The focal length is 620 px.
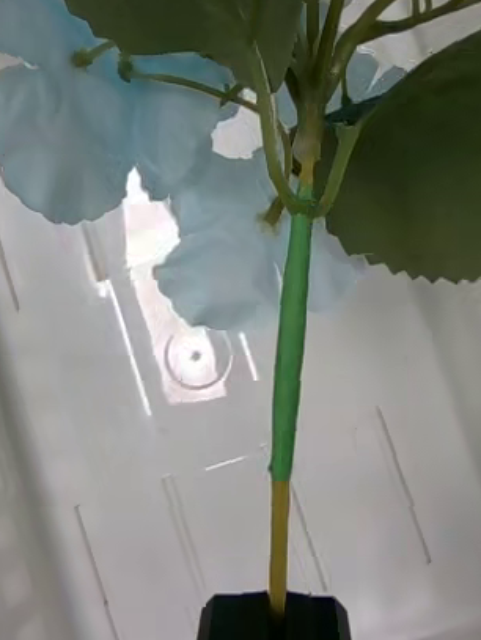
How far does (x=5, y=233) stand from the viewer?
1.105ft

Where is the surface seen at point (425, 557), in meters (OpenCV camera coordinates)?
(0.089, 0.114, 0.293)

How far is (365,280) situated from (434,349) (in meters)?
0.048

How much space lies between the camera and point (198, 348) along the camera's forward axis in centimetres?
31.6

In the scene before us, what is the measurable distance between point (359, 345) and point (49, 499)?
0.582 feet

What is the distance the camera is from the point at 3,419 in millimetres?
327

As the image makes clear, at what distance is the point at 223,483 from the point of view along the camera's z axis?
312 millimetres

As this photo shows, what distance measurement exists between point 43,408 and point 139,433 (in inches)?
2.09

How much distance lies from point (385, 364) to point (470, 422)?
1.92 inches

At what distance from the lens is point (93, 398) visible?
325mm

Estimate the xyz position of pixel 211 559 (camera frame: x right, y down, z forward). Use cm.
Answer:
(-1.4, 11.9, 31.1)

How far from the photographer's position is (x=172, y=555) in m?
0.315

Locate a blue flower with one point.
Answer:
(290, 321)

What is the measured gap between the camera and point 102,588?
1.047 ft

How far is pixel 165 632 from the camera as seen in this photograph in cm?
31.3
